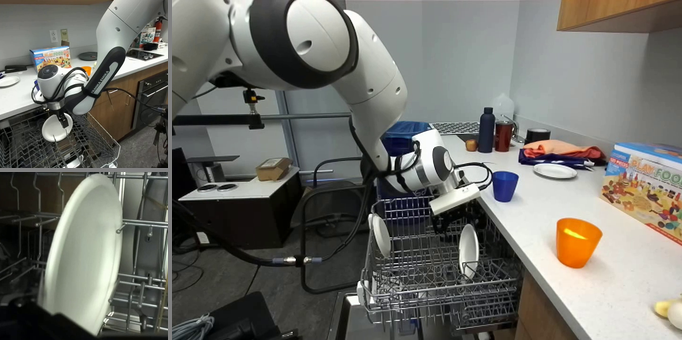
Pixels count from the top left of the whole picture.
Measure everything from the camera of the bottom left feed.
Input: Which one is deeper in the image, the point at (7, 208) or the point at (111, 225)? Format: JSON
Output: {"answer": "point at (7, 208)"}
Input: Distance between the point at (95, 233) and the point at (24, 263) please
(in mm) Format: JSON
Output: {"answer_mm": 151}
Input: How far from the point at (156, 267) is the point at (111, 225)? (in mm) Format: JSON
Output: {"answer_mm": 128}
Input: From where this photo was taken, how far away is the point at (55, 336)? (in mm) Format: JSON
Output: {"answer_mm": 87}
